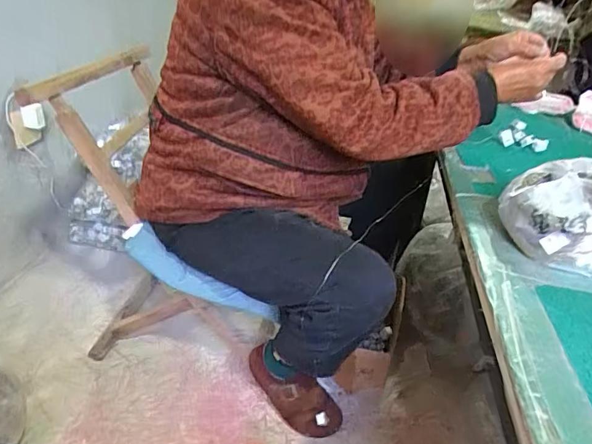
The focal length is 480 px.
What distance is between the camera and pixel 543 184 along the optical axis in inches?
22.64

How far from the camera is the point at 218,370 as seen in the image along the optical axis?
109.2cm

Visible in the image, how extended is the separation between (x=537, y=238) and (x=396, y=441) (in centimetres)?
60.7

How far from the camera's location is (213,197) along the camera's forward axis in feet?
2.527

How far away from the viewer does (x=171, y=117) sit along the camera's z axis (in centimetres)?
79.1

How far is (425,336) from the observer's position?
1.180 meters

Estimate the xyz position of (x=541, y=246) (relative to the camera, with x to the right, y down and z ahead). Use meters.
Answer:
(0.285, 0.029, 0.544)

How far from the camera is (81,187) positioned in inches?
54.53

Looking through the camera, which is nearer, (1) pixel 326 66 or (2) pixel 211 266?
(1) pixel 326 66

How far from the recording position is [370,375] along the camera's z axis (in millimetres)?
1026

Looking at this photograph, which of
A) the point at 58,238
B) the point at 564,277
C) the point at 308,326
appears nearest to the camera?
the point at 564,277

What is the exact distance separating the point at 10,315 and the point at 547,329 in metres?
1.182

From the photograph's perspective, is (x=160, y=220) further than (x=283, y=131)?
Yes

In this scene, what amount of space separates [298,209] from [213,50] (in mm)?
282

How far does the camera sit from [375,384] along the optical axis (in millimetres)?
1033

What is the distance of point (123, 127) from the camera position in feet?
4.989

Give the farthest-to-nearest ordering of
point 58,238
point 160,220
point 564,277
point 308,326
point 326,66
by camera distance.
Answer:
point 58,238
point 160,220
point 308,326
point 326,66
point 564,277

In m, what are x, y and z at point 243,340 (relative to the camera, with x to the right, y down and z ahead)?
(-0.114, 0.261, 1.071)

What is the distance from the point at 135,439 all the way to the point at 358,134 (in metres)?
0.738

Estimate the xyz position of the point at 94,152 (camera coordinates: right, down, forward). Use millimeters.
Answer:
(-359, -125, 884)

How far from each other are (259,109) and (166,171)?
20.0 cm

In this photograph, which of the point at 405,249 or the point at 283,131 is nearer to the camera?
the point at 283,131

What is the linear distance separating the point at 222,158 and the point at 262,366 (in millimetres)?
502
